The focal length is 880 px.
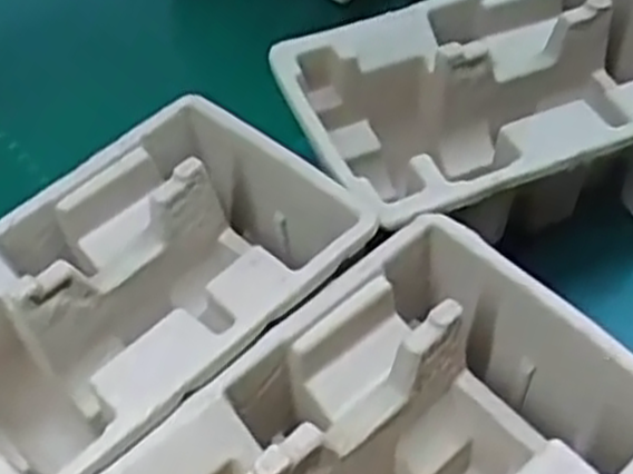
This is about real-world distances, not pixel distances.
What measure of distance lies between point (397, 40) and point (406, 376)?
202mm

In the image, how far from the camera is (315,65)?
1.598 ft

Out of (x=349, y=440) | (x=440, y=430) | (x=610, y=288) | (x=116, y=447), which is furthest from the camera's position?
(x=610, y=288)

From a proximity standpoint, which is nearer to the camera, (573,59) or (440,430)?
(440,430)

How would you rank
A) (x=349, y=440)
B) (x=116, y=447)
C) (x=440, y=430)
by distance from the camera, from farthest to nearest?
(x=440, y=430) → (x=349, y=440) → (x=116, y=447)

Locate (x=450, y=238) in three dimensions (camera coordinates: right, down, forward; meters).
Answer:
(0.061, 0.000, 0.396)

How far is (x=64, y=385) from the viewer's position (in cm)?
43.5

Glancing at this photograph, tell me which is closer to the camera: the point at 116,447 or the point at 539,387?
the point at 116,447

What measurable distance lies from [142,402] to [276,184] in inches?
5.46

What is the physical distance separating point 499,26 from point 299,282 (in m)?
0.236

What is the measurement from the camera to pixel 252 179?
1.494ft

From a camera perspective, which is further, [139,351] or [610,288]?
[610,288]

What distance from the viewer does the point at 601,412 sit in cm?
37.1

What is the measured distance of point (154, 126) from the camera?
0.451m

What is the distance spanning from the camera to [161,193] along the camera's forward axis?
42.4 cm

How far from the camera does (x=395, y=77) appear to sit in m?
0.488

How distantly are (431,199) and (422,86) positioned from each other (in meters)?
0.105

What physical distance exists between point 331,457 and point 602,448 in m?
0.118

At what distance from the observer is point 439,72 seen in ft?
1.587

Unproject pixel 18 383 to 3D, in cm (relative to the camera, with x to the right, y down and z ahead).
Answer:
(-14.5, 7.1, 43.2)

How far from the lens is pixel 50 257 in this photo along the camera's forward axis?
44.0cm

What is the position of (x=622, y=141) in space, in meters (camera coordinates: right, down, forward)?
(0.151, -0.047, 0.429)

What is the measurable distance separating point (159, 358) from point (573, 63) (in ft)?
1.001
